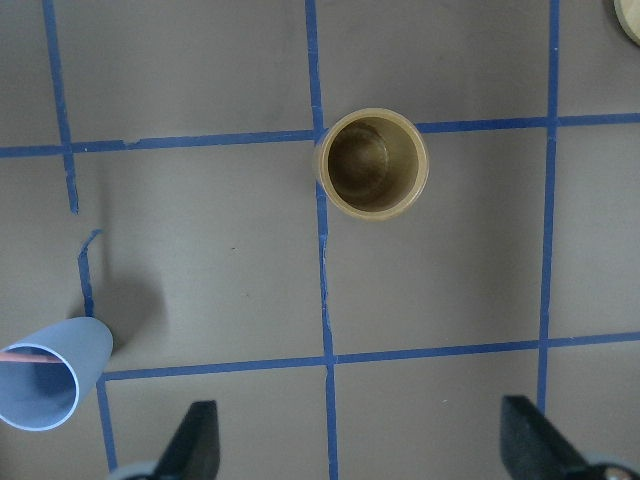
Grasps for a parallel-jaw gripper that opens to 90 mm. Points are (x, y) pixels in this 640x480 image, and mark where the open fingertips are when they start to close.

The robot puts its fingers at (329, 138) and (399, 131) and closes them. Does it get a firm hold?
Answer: No

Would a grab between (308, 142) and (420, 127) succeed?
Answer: Yes

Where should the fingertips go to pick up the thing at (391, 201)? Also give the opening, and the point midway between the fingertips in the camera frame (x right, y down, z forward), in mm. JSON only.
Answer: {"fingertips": [[346, 107], [356, 222]], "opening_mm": 90, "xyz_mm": [23, -58, 368]}

